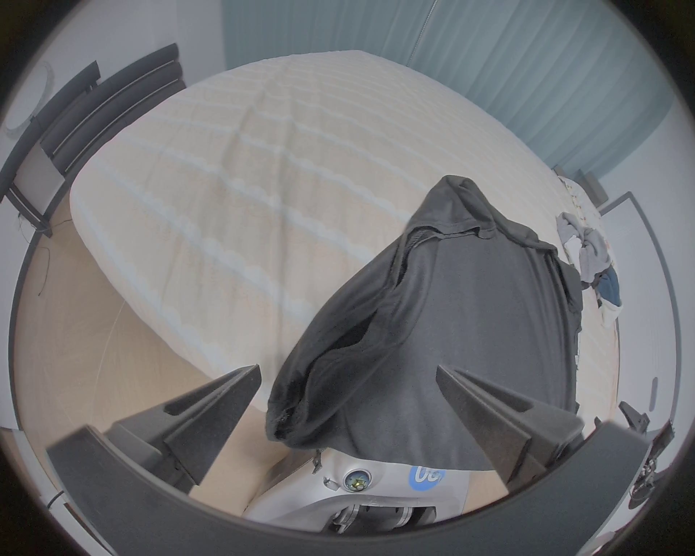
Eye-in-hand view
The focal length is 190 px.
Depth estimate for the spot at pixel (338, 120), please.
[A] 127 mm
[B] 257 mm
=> B
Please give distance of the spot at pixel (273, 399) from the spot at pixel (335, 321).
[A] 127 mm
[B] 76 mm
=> B
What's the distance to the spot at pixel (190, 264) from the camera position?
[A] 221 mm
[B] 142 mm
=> B
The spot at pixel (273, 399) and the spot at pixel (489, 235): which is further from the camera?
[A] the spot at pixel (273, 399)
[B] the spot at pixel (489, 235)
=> B
